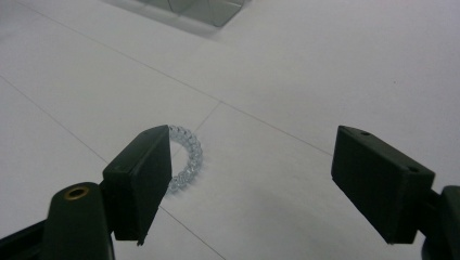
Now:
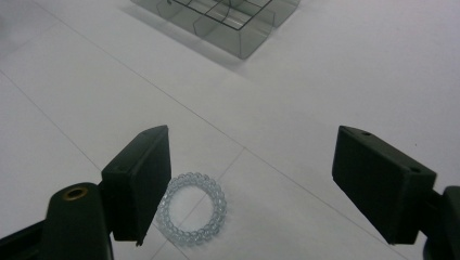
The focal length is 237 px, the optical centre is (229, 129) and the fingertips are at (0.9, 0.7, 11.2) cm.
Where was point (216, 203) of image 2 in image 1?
[193, 156]
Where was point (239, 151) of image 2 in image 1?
[215, 105]
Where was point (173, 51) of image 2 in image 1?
[151, 28]
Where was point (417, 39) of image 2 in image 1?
out of view
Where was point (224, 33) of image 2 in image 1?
[199, 6]
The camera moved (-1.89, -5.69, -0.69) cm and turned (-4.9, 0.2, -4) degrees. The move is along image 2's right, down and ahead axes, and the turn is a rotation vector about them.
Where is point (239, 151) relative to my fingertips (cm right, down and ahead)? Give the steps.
Same point in image 1: (215, 105)
Lens distortion: small
Corrected for the turn = (215, 105) rotated by (4.9, -0.2, 4) degrees = (216, 83)
Disparity in y = 83 − 151 = -68 px
Pixels from centre = 83 − 129 = -46 px
Depth = (focal length × move down − pixels from centre × move ahead) / disparity = (237 × (-5.69) − (-46) × (-0.69)) / (-68) = (-1348.53 − 31.74) / (-68) = -1380.27 / (-68) = 20.3 cm
Right of the camera = (x − centre x) × depth / focal length = (239 − 229) × 20.3 / 237 = 0.9 cm
Down from the camera = (y − centre y) × depth / focal length = (151 − 129) × 20.3 / 237 = 1.9 cm
From the fingertips = (right, down, depth) − fingertips = (0.9, 1.9, 20.3) − (0.9, 0.7, 11.2) = (0.0, 1.2, 9.1) cm
Is that point where the fingertips would close? no
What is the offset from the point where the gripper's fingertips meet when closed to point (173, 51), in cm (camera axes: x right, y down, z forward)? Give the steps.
Same point in image 1: (151, 28)
Lens distortion: small
Corrected for the turn = (151, 28) rotated by (4.9, -0.2, 4) degrees = (155, -3)
Disparity in y = -3 − 51 = -54 px
Pixels from centre = -3 − 129 = -132 px
Depth = (focal length × move down − pixels from centre × move ahead) / disparity = (237 × (-5.69) − (-132) × (-0.69)) / (-54) = (-1348.53 − 91.08) / (-54) = -1439.61 / (-54) = 26.7 cm
Right of the camera = (x − centre x) × depth / focal length = (173 − 229) × 26.7 / 237 = -6.3 cm
Down from the camera = (y − centre y) × depth / focal length = (51 − 129) × 26.7 / 237 = -8.8 cm
From the fingertips = (right, down, depth) − fingertips = (-6.3, -8.8, 26.7) − (0.9, 0.7, 11.2) = (-7.2, -9.5, 15.5) cm
Is that point where the fingertips would close? no
